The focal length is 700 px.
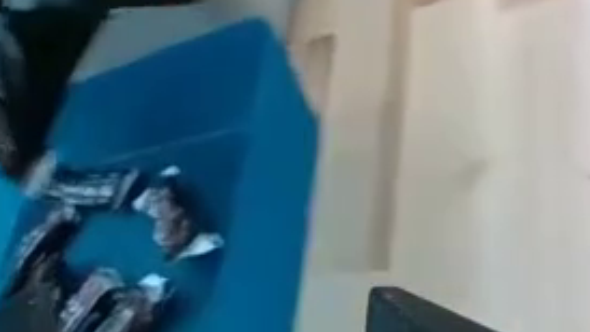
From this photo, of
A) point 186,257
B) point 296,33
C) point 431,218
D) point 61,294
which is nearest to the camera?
point 431,218

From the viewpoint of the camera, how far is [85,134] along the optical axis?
17.00 inches

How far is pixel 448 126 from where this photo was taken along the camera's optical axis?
13.41 inches

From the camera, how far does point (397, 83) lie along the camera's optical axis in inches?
14.62

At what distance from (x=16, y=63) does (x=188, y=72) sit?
10.5 centimetres

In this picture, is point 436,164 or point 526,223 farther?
point 436,164

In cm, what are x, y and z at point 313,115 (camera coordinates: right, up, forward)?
(0.8, 2.6, 37.0)

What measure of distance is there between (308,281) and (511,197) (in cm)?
9.2

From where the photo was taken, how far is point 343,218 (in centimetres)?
33.8

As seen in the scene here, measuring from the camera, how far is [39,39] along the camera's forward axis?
29.6cm

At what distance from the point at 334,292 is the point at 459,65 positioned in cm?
12.6

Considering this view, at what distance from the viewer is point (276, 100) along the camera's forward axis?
32.7 centimetres

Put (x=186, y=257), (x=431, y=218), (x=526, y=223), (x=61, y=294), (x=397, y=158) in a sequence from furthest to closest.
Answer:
(x=61, y=294) > (x=186, y=257) > (x=397, y=158) > (x=431, y=218) > (x=526, y=223)

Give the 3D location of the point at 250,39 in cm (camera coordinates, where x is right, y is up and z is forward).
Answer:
(-2.3, 6.2, 35.2)

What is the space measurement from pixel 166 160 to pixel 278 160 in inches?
4.86

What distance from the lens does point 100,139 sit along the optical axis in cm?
43.3

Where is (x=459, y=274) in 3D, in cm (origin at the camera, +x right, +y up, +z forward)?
(6.4, -4.4, 29.6)

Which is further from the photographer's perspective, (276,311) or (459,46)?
(459,46)

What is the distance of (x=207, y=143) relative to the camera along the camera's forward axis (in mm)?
415

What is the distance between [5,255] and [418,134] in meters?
0.28

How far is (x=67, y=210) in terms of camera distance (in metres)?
0.43

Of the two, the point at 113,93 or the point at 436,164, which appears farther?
the point at 113,93

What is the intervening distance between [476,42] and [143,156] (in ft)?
0.66
